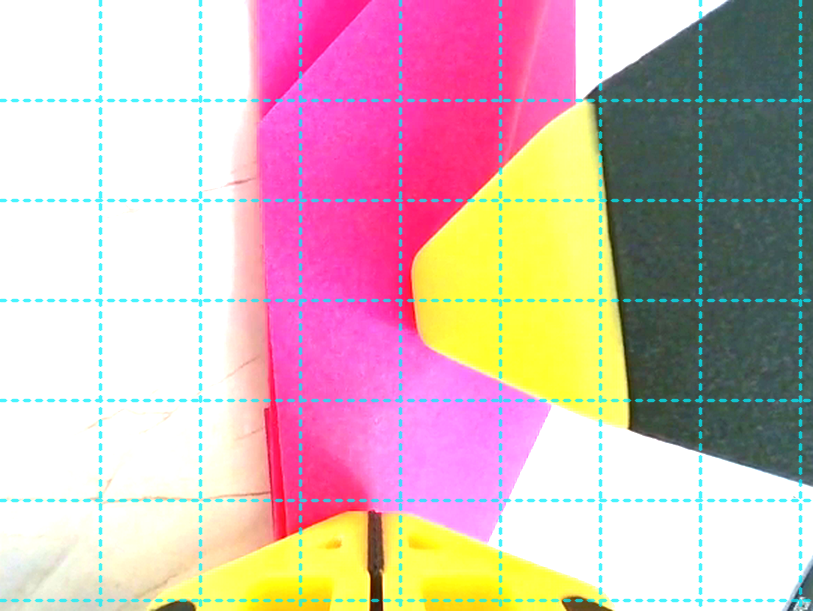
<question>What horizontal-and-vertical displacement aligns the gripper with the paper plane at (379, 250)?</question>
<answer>Move the gripper 0.1 cm to the right and 4.3 cm up.</answer>
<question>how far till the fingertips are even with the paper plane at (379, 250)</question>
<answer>2.7 cm.</answer>
